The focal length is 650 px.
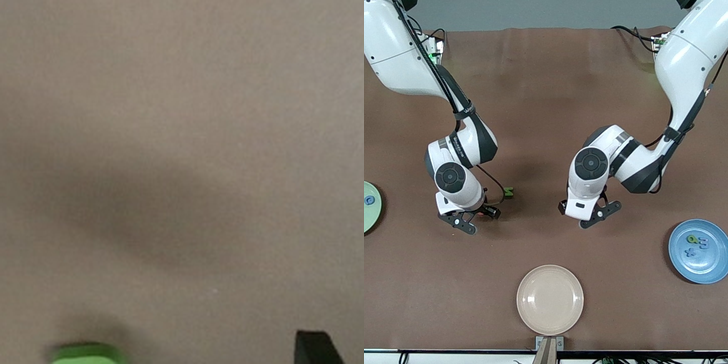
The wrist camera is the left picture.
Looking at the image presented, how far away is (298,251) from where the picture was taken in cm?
21.1

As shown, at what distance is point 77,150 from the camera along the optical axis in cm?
20.1

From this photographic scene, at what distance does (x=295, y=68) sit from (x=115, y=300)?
94 millimetres

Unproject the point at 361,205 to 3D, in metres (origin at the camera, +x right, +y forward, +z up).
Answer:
(0.056, 0.207, -0.007)

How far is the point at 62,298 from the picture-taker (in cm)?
21.4

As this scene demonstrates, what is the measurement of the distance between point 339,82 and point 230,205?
0.05 m

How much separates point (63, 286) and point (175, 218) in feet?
0.14

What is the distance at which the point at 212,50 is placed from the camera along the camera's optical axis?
0.19 metres

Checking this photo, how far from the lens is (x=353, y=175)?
0.20 meters

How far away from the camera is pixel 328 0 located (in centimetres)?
19.0

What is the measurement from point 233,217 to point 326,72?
5.3 cm

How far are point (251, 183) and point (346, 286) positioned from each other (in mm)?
46

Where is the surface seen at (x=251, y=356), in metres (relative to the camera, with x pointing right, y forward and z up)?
(0.023, 0.220, -0.057)

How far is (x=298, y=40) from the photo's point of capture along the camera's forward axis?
19.3 centimetres

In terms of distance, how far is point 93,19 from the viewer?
0.625 ft

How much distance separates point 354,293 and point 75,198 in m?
0.10

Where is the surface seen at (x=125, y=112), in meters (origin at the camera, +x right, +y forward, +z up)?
(-0.018, 0.198, 0.022)

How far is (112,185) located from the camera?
0.20 m
